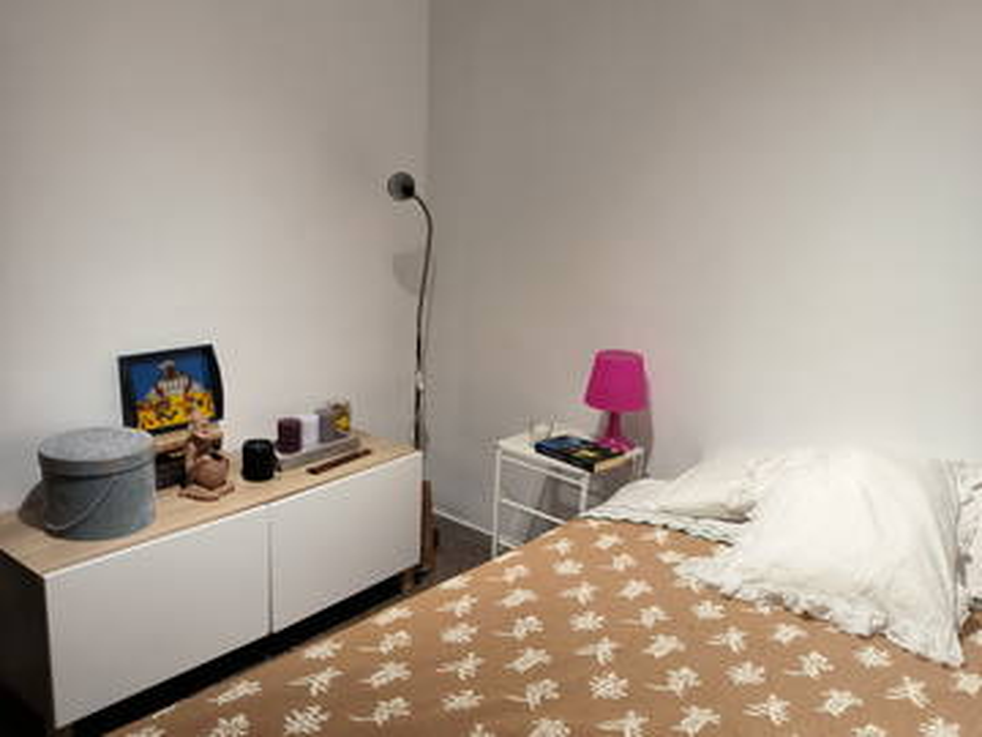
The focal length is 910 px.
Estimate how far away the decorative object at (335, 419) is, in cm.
293.9
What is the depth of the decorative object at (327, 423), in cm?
288.6
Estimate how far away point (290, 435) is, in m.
2.742
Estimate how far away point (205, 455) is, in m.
2.372
